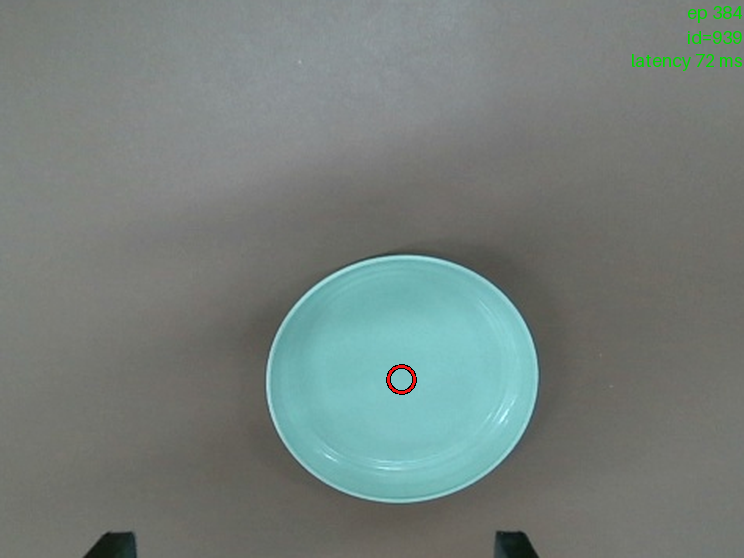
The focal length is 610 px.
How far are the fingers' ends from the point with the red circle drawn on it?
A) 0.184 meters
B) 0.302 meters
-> B)
